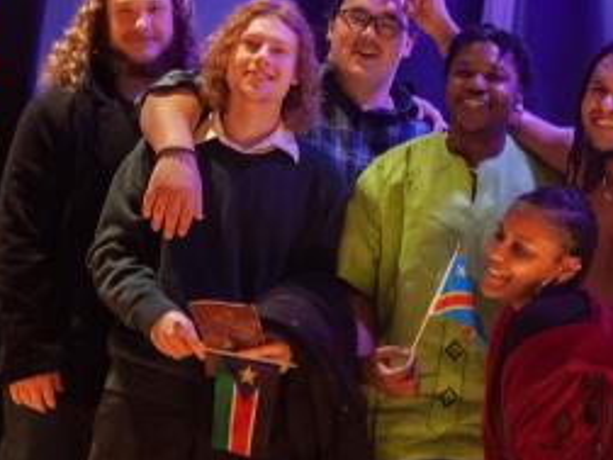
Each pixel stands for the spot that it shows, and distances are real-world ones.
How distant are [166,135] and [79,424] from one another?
776mm

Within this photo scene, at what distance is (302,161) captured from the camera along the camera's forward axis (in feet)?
12.1

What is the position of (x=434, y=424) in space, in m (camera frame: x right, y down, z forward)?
(0.27, 0.41, 3.58)

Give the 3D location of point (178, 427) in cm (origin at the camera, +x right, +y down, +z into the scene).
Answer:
(-27, 42, 361)

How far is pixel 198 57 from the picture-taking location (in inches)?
160

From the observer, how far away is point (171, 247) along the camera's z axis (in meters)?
3.59

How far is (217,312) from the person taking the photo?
10.8 feet

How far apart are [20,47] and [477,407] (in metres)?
1.33

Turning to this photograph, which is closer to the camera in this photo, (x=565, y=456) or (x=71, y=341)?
(x=565, y=456)

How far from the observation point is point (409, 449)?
359cm

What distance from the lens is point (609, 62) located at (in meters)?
3.48

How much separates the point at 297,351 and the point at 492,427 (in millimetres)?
546

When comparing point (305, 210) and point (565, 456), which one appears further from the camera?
point (305, 210)

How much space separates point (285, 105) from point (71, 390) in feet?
2.70

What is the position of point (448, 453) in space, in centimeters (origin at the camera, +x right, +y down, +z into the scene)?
(30, 48, 359)

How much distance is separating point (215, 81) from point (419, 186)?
496mm

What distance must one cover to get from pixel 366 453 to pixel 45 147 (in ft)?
3.32

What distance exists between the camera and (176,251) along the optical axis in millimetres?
3592

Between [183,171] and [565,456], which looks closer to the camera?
[565,456]

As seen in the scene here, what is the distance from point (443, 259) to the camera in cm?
364

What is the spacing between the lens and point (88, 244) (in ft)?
12.7
